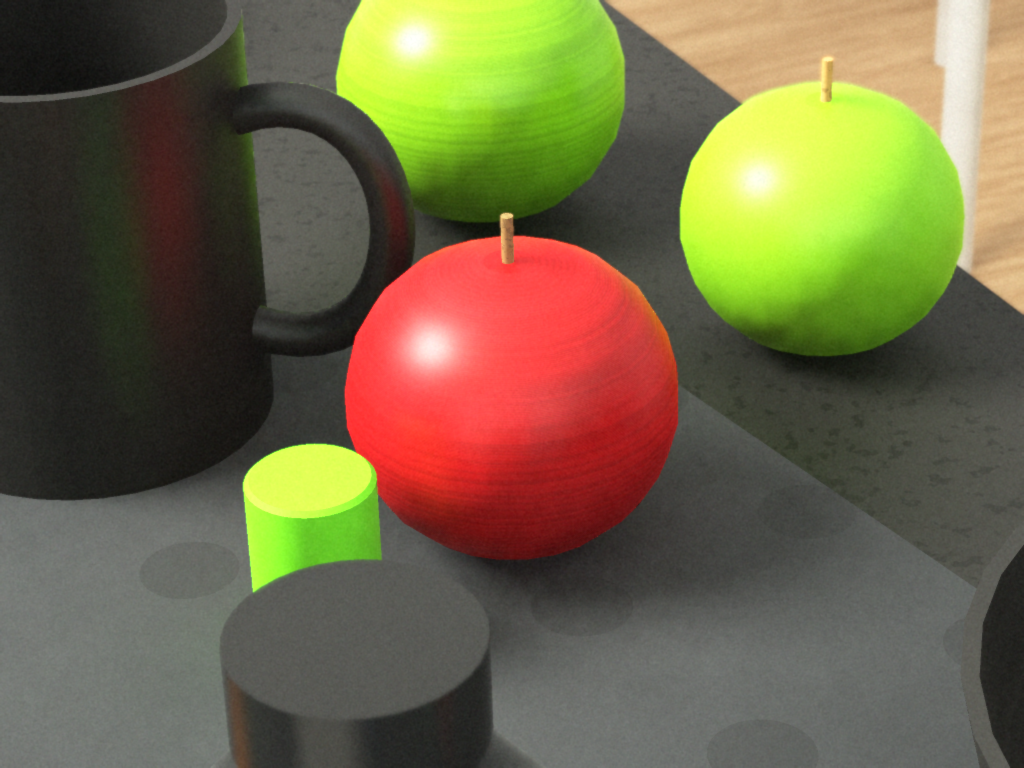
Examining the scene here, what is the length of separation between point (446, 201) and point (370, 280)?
0.09 metres

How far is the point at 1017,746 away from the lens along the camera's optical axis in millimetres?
443

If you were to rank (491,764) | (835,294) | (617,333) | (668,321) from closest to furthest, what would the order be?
(491,764) < (617,333) < (835,294) < (668,321)

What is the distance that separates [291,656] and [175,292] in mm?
279

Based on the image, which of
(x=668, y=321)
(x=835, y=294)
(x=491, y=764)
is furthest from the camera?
(x=668, y=321)

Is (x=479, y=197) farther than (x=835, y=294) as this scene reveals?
Yes

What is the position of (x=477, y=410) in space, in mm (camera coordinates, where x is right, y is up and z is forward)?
(-7, -5, 517)

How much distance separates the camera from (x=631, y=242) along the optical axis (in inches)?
26.64

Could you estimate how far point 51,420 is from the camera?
1.867 ft

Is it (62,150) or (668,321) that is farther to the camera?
(668,321)

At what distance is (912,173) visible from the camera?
0.59 metres

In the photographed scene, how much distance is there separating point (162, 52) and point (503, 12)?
0.09 metres

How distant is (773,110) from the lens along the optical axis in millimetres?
603

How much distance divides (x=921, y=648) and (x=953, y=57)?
1413 mm

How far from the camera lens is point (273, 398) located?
2.015ft

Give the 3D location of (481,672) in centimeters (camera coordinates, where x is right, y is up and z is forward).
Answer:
(-0.3, -3.2, 29.2)

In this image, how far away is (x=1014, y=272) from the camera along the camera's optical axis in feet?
6.49

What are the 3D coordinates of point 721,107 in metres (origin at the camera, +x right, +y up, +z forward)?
(0.059, 0.077, 0.744)

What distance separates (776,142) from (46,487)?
0.18m

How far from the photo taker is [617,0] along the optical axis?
2445mm

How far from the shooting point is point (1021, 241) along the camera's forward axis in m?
2.02

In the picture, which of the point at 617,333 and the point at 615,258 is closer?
the point at 617,333

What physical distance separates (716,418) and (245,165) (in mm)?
120
